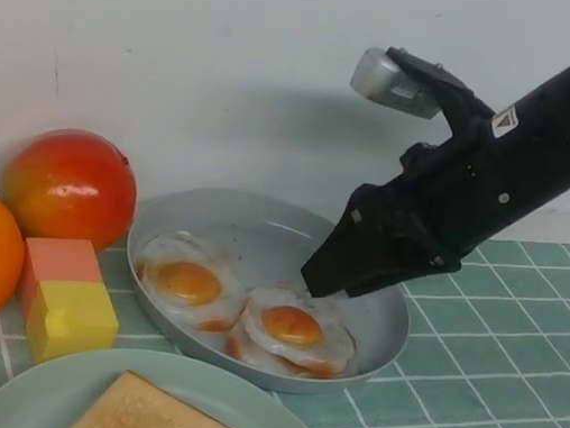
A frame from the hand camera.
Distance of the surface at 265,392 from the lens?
54.9 centimetres
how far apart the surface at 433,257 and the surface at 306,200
20.5 centimetres
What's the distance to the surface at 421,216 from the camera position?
55.4 centimetres
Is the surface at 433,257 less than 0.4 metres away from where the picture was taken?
nope
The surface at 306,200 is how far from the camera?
74.5 centimetres
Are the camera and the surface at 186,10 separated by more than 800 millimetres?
nope
